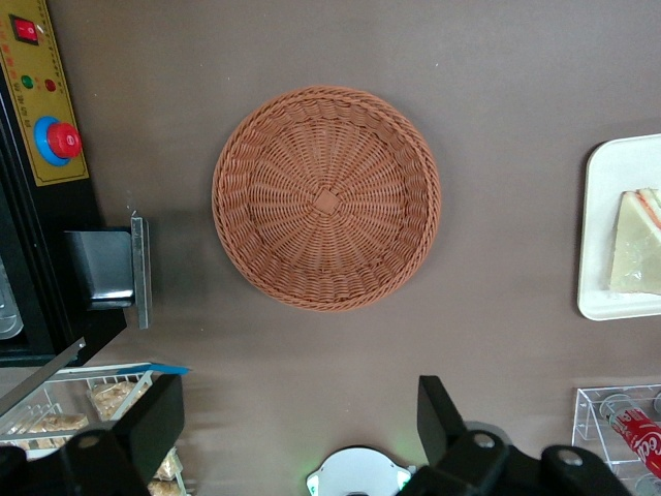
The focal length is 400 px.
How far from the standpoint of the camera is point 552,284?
0.594 metres

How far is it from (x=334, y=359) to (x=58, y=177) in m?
0.461

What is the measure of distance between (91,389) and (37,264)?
0.306 meters

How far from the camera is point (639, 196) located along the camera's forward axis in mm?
540

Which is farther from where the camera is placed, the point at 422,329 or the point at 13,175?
the point at 422,329

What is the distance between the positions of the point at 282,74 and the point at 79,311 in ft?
1.332

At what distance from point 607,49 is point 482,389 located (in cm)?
51.2

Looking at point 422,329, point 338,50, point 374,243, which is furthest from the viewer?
point 422,329

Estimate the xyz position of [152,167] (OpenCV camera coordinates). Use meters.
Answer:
(-0.254, -0.120, 0.561)

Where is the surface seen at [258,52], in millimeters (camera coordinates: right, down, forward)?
(-95, -255, 506)

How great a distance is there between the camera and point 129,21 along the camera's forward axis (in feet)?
1.642

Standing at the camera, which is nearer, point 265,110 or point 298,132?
point 265,110

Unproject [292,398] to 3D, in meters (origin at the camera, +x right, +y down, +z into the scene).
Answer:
(-0.069, 0.247, 0.682)

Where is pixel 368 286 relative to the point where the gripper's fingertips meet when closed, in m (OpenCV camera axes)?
(0.061, -0.006, 0.397)

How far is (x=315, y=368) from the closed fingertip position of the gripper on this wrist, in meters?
0.516

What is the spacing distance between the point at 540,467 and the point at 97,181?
0.630m

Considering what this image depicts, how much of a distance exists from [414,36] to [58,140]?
0.448 m

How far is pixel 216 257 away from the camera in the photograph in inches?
23.69

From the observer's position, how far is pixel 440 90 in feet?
1.682

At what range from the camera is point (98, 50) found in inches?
20.18

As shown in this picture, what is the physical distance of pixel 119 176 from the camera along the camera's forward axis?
1.859ft

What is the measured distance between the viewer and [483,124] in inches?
20.62

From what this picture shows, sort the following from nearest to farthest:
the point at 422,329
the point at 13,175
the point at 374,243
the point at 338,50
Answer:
the point at 13,175 < the point at 338,50 < the point at 374,243 < the point at 422,329

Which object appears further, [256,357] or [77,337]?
[256,357]

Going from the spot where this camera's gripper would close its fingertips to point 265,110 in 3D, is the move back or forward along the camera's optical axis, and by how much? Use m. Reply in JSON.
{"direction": "forward", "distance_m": 0.313}

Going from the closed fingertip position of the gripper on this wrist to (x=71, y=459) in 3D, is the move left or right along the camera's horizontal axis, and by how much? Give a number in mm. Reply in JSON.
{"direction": "left", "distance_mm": 52}

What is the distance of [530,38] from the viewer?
0.489 m
